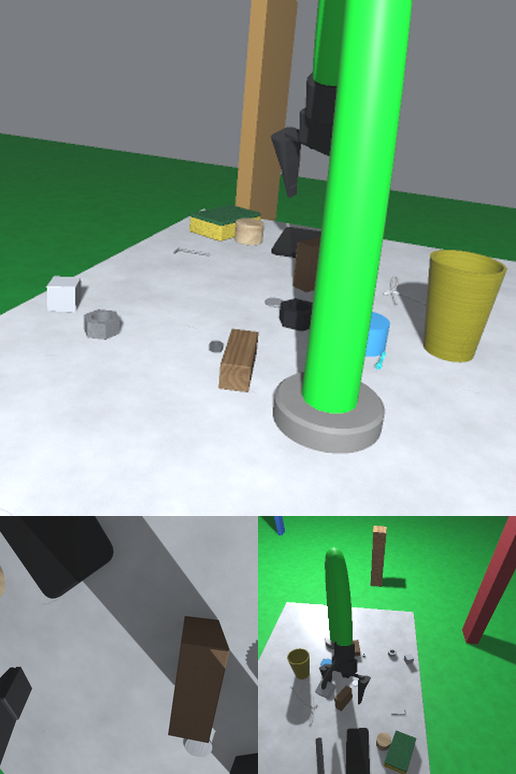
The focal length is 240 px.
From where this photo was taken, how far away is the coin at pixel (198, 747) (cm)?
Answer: 22.2 cm
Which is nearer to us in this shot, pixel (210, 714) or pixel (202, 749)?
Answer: Pixel (210, 714)
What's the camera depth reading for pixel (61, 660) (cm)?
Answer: 22.7 cm
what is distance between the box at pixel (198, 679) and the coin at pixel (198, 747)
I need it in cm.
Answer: 12.2 cm
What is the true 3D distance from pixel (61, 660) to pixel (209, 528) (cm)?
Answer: 16.5 cm
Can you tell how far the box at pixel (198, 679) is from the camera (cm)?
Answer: 13.3 cm
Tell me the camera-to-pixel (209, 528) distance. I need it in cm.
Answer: 15.9 cm
